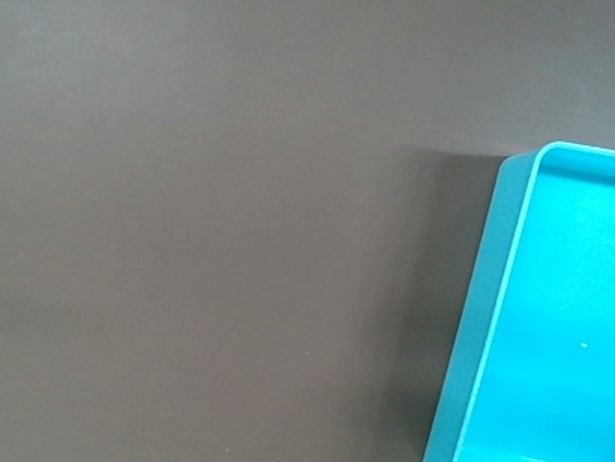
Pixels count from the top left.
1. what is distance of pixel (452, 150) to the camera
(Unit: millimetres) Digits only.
508
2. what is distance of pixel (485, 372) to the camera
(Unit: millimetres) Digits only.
532
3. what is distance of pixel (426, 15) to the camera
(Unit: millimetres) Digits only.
495
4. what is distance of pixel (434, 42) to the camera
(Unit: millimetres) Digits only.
497
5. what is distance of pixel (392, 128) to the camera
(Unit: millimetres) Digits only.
505
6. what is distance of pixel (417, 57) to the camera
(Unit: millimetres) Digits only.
499
